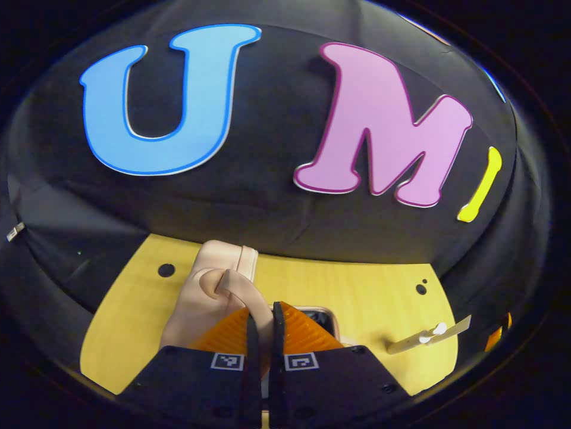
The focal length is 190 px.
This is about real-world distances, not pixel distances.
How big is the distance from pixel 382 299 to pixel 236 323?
0.57 meters

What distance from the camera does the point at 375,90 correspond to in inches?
8.49

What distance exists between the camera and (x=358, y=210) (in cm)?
38.4

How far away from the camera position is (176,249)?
52.5 centimetres

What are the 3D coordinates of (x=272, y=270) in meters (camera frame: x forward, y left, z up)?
(0.540, 0.038, -0.187)

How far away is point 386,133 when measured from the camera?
26.3 cm

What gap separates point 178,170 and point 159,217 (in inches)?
8.64

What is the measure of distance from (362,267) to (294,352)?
23.66 inches

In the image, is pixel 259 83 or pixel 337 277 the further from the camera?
pixel 337 277

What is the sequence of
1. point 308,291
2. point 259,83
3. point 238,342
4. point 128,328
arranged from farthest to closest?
point 308,291 > point 128,328 > point 259,83 > point 238,342

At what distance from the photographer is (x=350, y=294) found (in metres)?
0.51

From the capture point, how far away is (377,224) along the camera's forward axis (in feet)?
1.37

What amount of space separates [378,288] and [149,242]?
78.5 centimetres

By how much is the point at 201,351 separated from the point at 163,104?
0.33 m

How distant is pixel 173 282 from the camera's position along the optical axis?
0.42 meters

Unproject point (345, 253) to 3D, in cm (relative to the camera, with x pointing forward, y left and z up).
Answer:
(52.1, -17.7, -12.6)

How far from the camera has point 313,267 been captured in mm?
570

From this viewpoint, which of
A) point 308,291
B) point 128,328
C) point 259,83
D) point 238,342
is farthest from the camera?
point 308,291

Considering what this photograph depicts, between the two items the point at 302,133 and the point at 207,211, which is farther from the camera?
the point at 207,211

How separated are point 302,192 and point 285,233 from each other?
141 millimetres

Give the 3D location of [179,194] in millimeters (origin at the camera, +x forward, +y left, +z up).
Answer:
(335, 209, 47)

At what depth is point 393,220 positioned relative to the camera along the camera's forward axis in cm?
40.6

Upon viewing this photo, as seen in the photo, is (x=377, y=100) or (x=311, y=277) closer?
(x=377, y=100)
